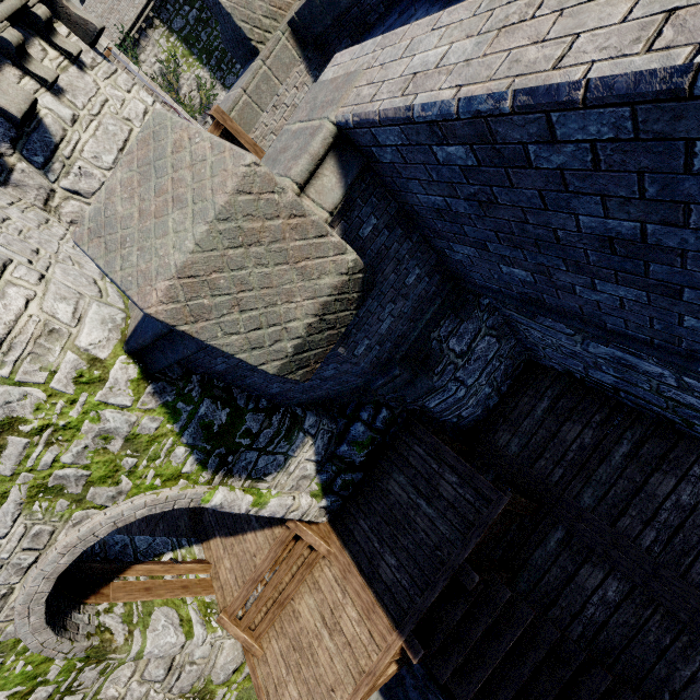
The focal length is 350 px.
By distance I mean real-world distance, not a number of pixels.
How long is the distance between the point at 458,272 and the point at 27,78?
27.3ft

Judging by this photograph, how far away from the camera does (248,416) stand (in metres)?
5.57

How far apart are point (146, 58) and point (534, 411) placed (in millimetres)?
38603

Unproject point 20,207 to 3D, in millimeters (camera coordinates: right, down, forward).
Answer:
(-5591, -2420, 5934)

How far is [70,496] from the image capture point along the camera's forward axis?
454cm

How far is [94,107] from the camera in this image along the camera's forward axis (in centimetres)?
711

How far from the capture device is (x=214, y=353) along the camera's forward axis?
174 inches

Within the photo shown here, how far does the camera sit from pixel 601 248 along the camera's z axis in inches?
92.8

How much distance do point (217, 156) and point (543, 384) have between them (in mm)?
7697

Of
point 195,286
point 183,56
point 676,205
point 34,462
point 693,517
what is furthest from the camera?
point 183,56

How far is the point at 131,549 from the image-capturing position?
7477 mm

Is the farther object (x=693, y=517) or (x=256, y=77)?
(x=256, y=77)

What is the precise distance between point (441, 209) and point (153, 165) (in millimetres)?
2473

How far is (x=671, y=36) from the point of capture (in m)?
1.34

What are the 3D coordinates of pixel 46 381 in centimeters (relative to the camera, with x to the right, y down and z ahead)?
(-335, 34, 386)

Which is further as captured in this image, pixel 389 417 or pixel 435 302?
pixel 389 417

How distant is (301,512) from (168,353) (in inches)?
170

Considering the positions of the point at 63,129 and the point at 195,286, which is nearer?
the point at 195,286

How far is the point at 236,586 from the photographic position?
7465 mm

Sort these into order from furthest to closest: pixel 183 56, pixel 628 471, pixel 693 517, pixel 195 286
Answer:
pixel 183 56 > pixel 628 471 > pixel 693 517 > pixel 195 286

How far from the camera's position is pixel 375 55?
3096mm

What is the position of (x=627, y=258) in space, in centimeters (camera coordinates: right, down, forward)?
(181, -60, 228)

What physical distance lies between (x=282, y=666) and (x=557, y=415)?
24.0 ft
